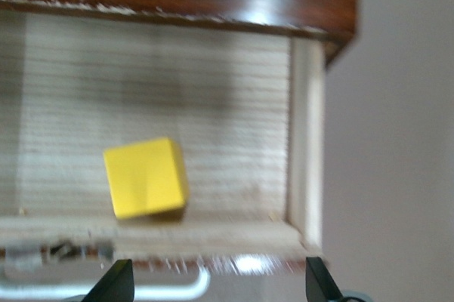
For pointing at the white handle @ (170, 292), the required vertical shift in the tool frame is down.
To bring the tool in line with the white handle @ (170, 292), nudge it left.
